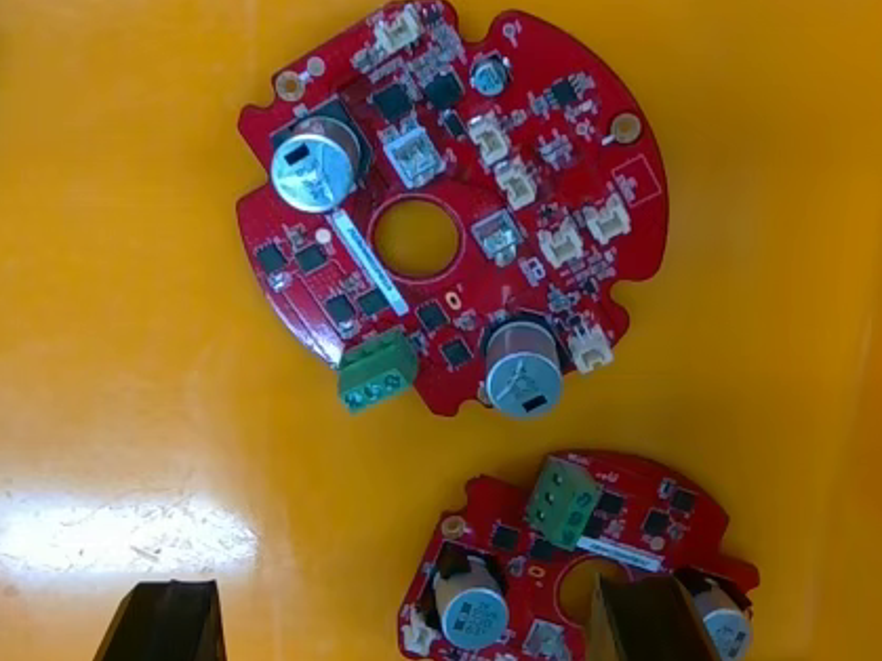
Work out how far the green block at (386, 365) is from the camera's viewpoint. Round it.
It's 7 inches away.
